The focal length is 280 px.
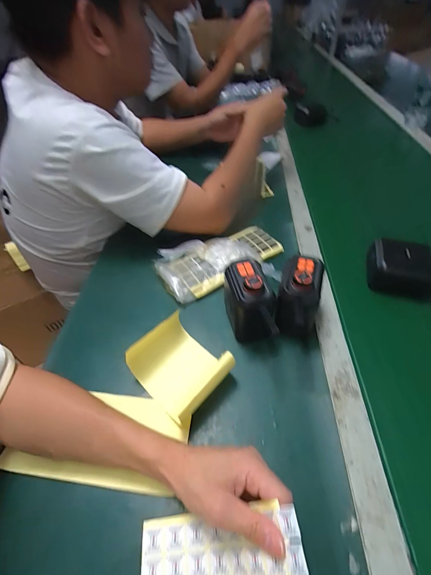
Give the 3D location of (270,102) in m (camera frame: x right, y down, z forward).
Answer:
(0.108, -0.365, 0.552)

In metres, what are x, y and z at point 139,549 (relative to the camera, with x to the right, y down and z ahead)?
(-0.073, 0.249, 0.266)

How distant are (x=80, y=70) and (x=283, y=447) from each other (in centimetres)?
75.3

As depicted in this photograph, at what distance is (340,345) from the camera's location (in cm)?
39.7

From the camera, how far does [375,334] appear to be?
50.3cm

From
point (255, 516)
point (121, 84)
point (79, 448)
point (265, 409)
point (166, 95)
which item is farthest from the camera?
point (166, 95)

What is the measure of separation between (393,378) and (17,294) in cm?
112.7

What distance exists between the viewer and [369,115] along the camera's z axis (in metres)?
1.060

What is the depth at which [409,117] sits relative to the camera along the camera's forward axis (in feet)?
3.052

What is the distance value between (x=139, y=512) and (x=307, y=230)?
0.532 m

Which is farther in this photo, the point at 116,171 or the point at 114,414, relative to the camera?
the point at 116,171

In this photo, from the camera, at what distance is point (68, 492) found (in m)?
0.300

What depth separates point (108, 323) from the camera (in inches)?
18.11

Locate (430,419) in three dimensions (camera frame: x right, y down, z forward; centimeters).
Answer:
(35.9, 22.1, 46.7)

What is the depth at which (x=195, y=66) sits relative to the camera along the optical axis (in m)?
1.135

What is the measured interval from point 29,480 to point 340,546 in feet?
1.067

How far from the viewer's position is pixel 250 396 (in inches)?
14.17

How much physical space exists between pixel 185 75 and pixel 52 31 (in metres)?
0.878

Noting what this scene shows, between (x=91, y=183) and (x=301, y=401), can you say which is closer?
(x=301, y=401)

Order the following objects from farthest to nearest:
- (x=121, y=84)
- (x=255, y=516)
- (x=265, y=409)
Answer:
(x=121, y=84) > (x=265, y=409) > (x=255, y=516)

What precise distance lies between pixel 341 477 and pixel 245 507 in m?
0.129

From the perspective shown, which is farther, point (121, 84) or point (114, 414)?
point (121, 84)

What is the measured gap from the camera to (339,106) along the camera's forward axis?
106.5 centimetres
